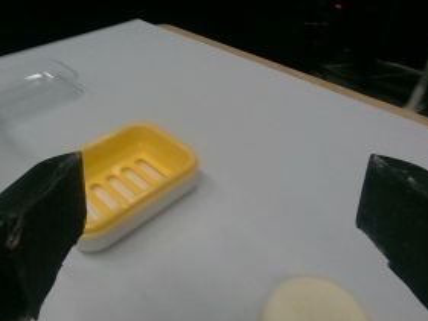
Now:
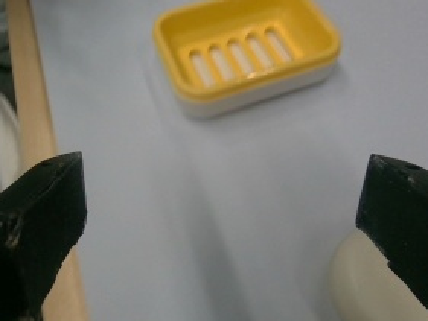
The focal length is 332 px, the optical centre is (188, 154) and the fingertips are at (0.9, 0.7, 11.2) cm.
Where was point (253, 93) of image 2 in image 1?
[140, 214]
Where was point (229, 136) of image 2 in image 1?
[131, 259]
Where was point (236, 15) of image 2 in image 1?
[107, 156]
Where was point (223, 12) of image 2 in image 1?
[95, 156]
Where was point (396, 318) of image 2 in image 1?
out of view
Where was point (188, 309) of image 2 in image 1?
out of view
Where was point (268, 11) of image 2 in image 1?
[133, 147]
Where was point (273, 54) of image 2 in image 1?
[147, 176]
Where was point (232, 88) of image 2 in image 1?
[121, 214]
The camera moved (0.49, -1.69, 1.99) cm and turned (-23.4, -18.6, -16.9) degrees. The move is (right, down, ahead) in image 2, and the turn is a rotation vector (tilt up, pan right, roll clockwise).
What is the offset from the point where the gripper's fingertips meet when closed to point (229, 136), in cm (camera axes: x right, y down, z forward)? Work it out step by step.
Match in image 1: (131, 259)
Lens distortion: small
With the camera's turn undone = (131, 259) rotated by (23.4, 18.6, 16.9) degrees = (233, 116)
Shift in y = 116 - 136 = -20 px
Pixels from centre = 116 - 154 = -38 px
Depth = (focal length * move down - pixels from centre * move ahead) / shift = (332 * (-1.69) - (-38) * 1.99) / (-20) = (-561.08 - (-75.62)) / (-20) = -485.46 / (-20) = 24.3 cm
Right of the camera = (x - centre x) * depth / focal length = (229 - 188) * 24.3 / 332 = 3.0 cm
Down from the camera = (y - centre y) * depth / focal length = (136 - 154) * 24.3 / 332 = -1.3 cm
From the fingertips = (right, down, depth) - fingertips = (3.0, -1.3, 24.3) - (0.9, 0.7, 11.2) = (2.1, -2.0, 13.1) cm
Would the fingertips close on that exact spot? no
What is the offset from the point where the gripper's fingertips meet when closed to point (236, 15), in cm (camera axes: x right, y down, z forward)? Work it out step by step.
Match in image 1: (107, 156)
Lens distortion: small
With the camera's turn undone = (107, 156) rotated by (23.4, 18.6, 16.9) degrees = (238, 6)
Shift in y = 6 - 15 = -9 px, too small to triangulate
Depth by eye ≈ 28.2 cm
Right of the camera = (x - centre x) * depth / focal length = (236 - 188) * 28.2 / 332 = 4.1 cm
Down from the camera = (y - centre y) * depth / focal length = (15 - 154) * 28.2 / 332 = -11.8 cm
From the fingertips = (right, down, depth) - fingertips = (4.1, -11.8, 28.2) - (0.9, 0.7, 11.2) = (3.2, -12.5, 17.0) cm
Would the fingertips close on that exact spot? no
